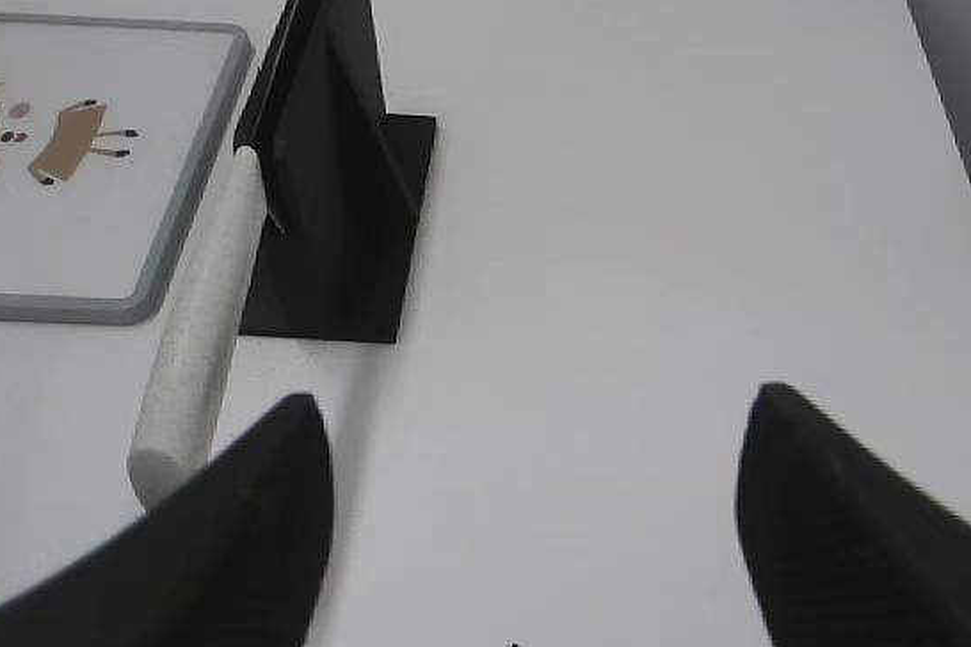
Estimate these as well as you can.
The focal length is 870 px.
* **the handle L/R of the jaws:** Left.
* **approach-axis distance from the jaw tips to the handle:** 12.9cm.
